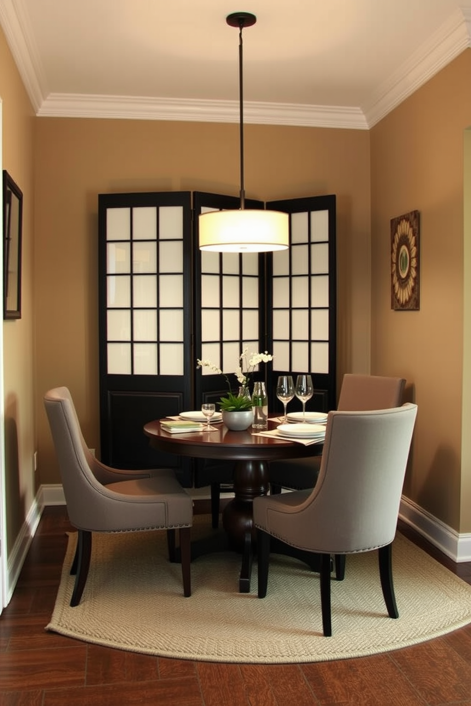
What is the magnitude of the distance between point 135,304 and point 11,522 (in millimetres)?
1773

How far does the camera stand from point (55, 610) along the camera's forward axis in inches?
123

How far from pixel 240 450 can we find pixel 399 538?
1456mm

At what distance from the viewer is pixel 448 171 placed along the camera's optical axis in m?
3.86

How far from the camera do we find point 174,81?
14.9 feet

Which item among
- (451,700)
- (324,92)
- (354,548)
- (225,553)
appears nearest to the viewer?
(451,700)

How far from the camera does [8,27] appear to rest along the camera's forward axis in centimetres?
350

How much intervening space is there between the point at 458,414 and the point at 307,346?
1.46 metres

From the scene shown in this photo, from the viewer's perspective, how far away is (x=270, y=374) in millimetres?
5188

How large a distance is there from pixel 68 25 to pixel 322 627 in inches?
125

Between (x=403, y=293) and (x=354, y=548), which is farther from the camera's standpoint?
(x=403, y=293)

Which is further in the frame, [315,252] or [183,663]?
[315,252]

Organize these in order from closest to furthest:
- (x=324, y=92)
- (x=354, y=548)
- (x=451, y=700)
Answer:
(x=451, y=700) < (x=354, y=548) < (x=324, y=92)

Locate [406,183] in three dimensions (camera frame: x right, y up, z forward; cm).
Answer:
(108, 107, 449)

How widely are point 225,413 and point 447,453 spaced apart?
4.27 ft

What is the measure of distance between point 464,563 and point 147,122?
349 cm

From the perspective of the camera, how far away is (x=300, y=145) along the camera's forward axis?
514 centimetres

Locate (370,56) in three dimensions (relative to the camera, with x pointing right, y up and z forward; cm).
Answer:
(79, 172, 413)

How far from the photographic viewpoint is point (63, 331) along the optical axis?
4918 millimetres

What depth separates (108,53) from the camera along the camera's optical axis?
409cm

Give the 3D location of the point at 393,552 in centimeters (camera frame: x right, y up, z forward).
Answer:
(86, -109, 388)

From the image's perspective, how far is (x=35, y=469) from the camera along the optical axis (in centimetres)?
473

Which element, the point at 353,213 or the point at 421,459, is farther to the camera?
the point at 353,213
